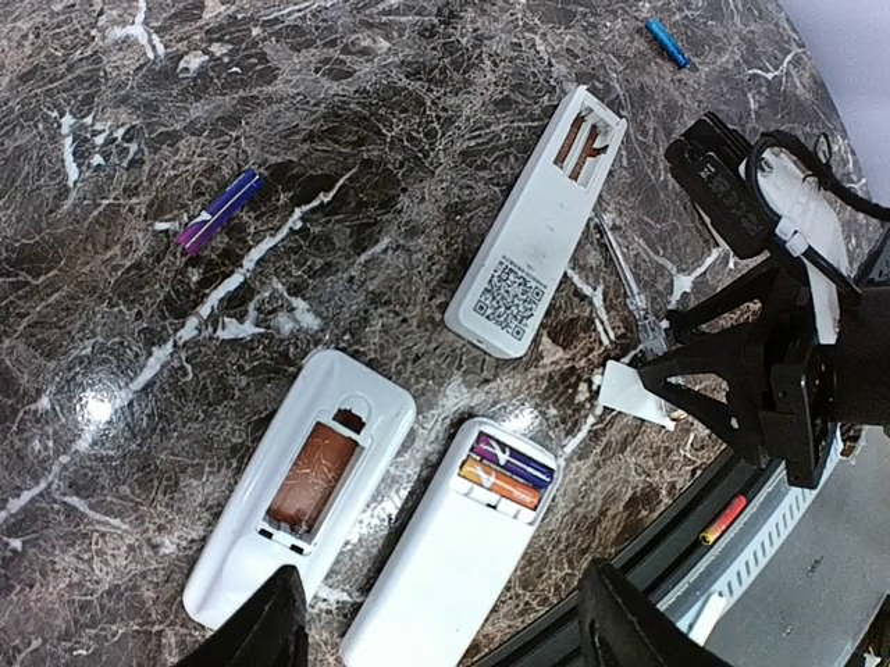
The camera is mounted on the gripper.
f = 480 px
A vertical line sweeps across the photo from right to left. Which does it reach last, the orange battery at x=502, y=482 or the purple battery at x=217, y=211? the purple battery
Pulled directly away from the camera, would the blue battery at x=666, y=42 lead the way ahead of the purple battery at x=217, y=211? yes
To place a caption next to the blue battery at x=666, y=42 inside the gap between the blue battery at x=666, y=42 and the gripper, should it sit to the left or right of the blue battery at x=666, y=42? left
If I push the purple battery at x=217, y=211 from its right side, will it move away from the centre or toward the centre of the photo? away from the centre
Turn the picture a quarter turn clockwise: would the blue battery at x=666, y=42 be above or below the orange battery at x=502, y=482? below
